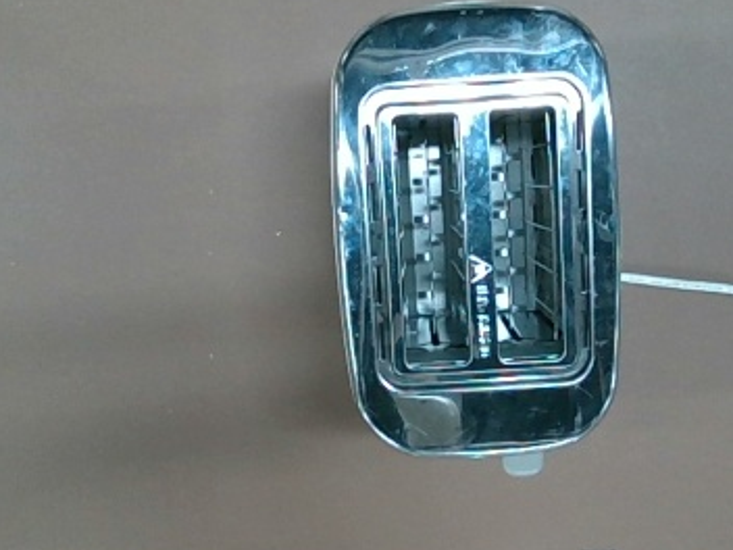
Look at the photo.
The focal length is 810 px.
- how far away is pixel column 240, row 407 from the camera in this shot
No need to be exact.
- 25 inches
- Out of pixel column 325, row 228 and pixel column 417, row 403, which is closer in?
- Pixel column 417, row 403
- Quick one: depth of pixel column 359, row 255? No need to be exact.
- 17 inches
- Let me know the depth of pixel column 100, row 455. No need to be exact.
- 26 inches
